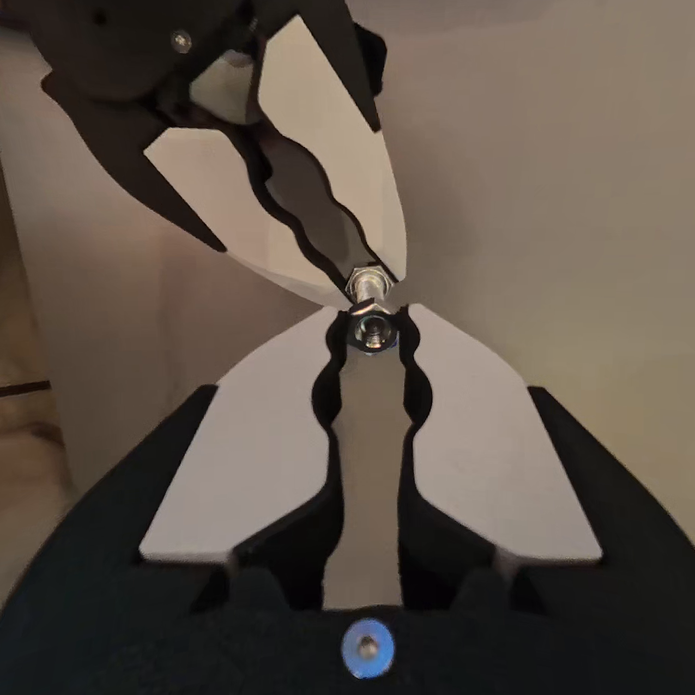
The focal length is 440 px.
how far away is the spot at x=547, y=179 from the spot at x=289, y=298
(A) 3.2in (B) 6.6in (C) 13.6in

B

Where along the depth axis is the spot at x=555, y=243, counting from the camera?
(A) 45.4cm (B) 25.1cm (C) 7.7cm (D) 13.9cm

B

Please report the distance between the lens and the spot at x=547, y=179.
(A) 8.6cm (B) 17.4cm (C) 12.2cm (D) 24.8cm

D

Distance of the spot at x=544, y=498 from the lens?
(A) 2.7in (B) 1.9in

A

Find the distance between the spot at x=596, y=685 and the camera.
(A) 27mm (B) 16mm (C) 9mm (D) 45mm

D

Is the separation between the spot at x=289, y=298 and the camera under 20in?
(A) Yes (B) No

A

